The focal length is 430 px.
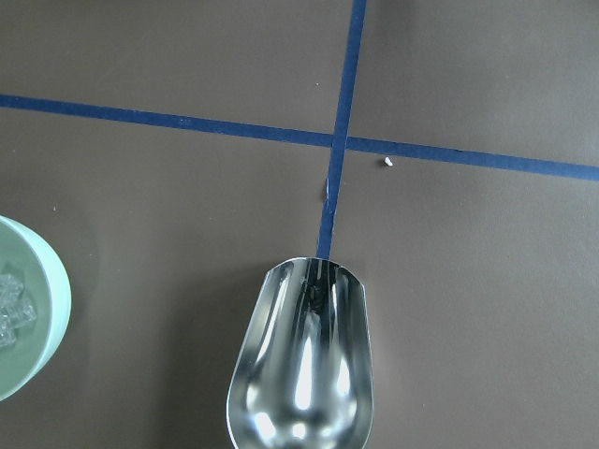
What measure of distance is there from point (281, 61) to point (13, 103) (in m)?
0.219

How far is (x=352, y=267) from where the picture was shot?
1.073 feet

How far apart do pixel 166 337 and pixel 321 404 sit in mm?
130

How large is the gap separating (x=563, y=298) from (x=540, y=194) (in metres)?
0.079

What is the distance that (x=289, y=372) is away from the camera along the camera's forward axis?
11.76 inches

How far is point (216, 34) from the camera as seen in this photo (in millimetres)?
336

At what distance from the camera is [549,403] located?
316 millimetres

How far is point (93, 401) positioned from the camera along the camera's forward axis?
13.38 inches

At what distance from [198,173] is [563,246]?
0.913 ft

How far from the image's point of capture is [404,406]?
0.323m

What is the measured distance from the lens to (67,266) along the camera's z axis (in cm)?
34.3

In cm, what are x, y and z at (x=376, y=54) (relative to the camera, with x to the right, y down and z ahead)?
(5.8, -12.8, 32.7)

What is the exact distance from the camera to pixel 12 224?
0.300 m

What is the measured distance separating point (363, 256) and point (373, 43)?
6.37 inches

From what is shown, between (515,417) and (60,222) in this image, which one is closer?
(515,417)

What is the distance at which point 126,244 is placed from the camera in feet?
1.114

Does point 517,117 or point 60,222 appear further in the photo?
point 60,222

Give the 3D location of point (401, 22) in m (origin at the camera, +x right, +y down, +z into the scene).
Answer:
(0.076, -0.151, 0.326)

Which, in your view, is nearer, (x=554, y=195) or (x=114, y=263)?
(x=554, y=195)

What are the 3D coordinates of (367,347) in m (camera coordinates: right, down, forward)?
(0.047, 0.089, 0.308)

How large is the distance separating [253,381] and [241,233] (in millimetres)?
108
